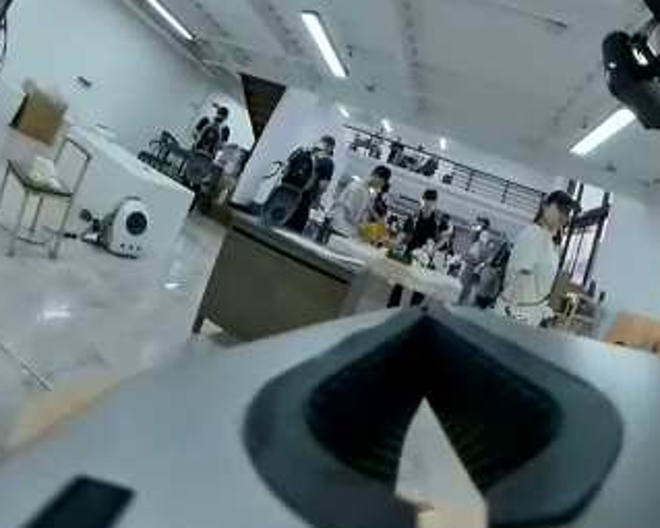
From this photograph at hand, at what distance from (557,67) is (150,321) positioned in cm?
332.5

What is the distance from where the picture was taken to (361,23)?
2.385 metres

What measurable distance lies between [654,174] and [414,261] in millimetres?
3304

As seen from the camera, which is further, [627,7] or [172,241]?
[172,241]

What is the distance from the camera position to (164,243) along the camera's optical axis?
8.899 ft

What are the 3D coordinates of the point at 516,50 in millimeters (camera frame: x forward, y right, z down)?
(1779, 1460, -1650)

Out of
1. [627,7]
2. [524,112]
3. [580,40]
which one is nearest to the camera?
[627,7]

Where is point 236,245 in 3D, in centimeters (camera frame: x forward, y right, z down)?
(171.1, -49.1, -8.5)

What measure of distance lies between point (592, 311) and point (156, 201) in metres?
5.015

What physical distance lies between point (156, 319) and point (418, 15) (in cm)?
282.3

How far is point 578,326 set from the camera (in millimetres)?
3456

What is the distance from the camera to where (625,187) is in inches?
109.85

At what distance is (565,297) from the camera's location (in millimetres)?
3561

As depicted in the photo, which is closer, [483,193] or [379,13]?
[379,13]

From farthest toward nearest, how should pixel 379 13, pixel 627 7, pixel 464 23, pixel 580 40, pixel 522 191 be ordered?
pixel 522 191 → pixel 379 13 → pixel 464 23 → pixel 580 40 → pixel 627 7

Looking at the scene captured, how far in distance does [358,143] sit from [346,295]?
310.8cm

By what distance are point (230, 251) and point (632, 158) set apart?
4.133 m

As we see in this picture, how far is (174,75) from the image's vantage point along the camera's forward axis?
426.2cm

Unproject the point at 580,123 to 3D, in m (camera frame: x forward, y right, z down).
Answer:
(2.271, 2.525, -1.286)

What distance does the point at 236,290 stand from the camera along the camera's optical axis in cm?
172.3

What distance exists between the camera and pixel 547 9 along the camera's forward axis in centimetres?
122.6

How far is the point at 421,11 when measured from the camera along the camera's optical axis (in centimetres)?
185.1
